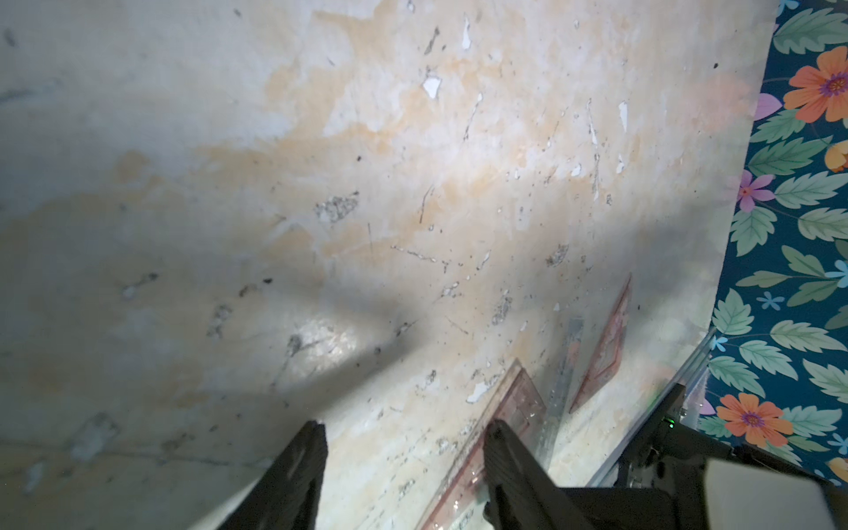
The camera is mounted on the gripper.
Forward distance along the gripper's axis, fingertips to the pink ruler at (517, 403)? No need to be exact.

The pink ruler at (517, 403) is 6 centimeters ahead.

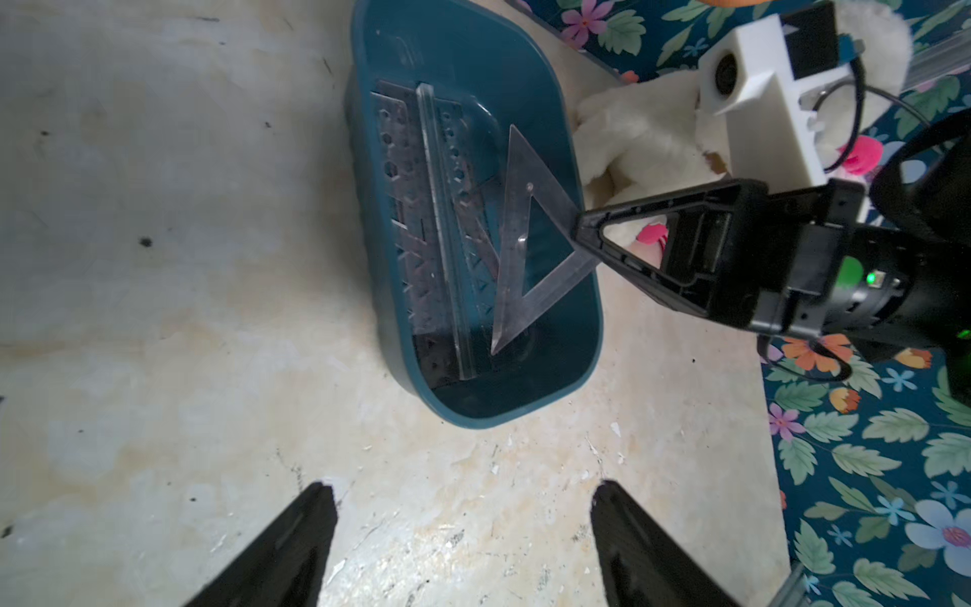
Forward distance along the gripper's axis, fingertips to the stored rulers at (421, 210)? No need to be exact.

The stored rulers at (421, 210) is 19 centimeters ahead.

